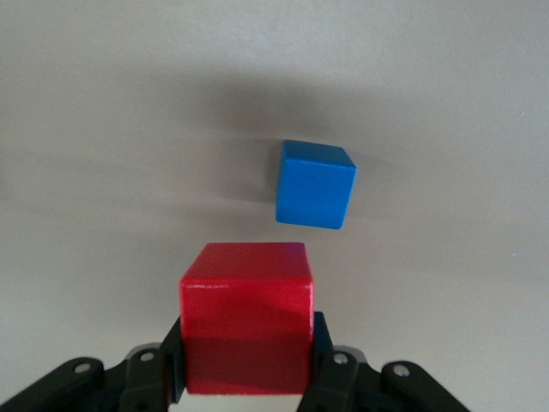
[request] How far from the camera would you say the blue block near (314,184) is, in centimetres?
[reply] About 22.5 cm.
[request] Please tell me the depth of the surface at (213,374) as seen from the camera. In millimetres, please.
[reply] I'd say 126 mm.
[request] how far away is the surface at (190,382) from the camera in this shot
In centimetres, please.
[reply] Around 12.7 cm.
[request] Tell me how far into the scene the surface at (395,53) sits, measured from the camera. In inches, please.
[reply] Estimated at 9.2 in.
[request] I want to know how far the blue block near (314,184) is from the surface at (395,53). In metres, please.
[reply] roughly 0.111 m
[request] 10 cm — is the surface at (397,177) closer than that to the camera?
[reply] no
